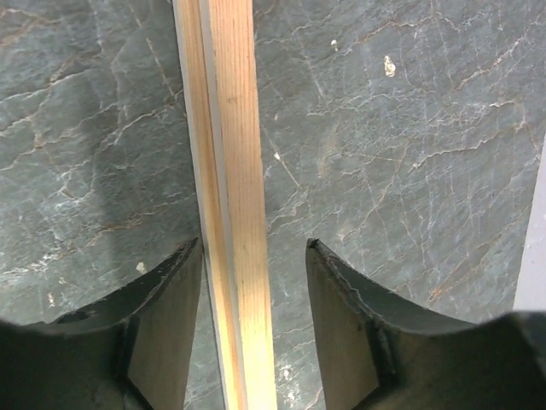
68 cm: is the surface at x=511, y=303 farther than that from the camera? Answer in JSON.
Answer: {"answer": false}
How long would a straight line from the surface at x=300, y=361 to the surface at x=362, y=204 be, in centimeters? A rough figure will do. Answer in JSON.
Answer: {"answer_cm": 9}
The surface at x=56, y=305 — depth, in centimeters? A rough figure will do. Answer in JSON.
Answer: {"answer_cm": 13}
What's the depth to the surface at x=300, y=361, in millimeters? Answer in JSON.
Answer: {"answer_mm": 206}
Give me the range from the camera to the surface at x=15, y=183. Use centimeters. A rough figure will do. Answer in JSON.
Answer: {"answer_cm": 11}
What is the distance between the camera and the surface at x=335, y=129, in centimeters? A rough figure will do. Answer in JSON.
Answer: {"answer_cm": 17}
